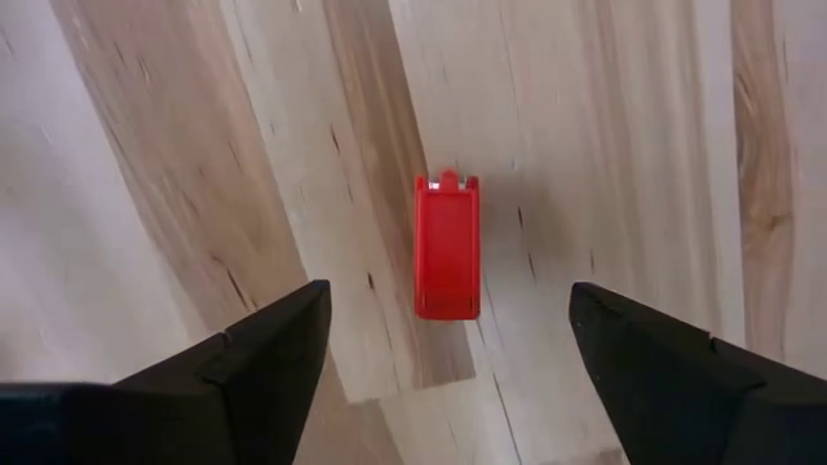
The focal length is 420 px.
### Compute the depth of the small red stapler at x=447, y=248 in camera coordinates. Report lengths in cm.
Approx. 11 cm

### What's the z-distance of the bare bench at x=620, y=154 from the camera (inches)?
Approx. 5 in

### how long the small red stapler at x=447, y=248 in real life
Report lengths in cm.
Approx. 4 cm

